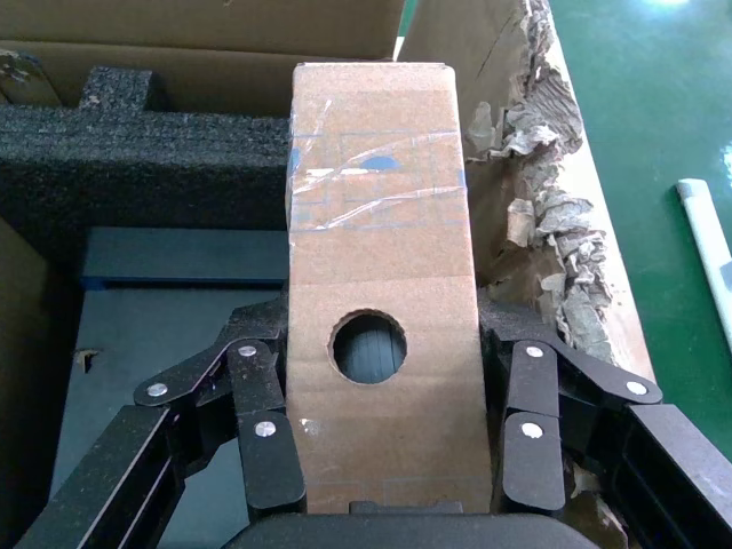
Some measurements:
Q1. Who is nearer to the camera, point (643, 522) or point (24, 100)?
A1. point (643, 522)

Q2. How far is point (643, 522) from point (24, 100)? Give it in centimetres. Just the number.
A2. 42.6

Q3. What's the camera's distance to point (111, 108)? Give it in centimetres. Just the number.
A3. 31.1

